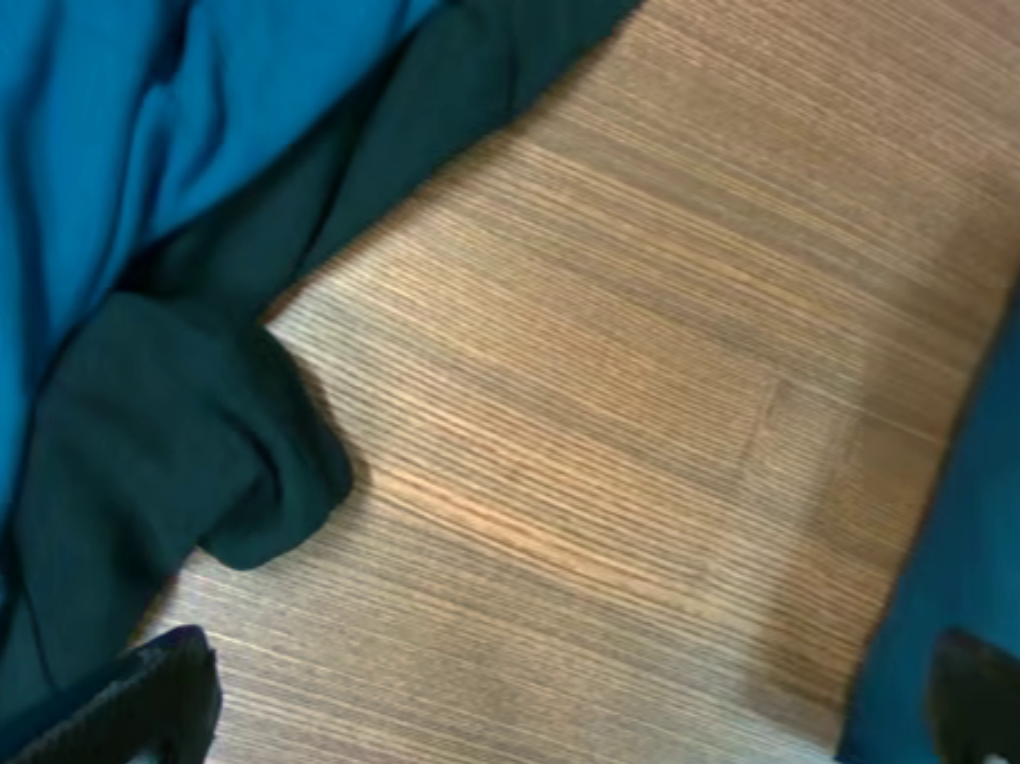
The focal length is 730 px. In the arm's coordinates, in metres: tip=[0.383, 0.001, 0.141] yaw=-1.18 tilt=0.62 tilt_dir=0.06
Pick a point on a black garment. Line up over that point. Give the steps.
Black garment: pixel (183, 452)
Going straight down, the gripper lands at: (470, 561)
Offset right in the image ≈ -0.080 m
Offset up in the image ≈ 0.032 m
Image right, in the arm's axes = (cos(yaw), sin(yaw)) = (cos(-1.18), sin(-1.18)) = (0.381, -0.925)
Image up, in the arm's axes = (-sin(yaw), cos(yaw)) = (0.925, 0.381)
Move = offset right · image right + offset up · image up = -0.080 · (0.381, -0.925) + 0.032 · (0.925, 0.381) = (-0.001, 0.086) m
Goal = tip + move = (0.383, 0.001) + (-0.001, 0.086) = (0.382, 0.087) m
Distance to move = √((-0.001)² + 0.086²) = 0.086 m
Lined up before moving (within 0.02 m)? 0.086 ≥ 0.02, so no
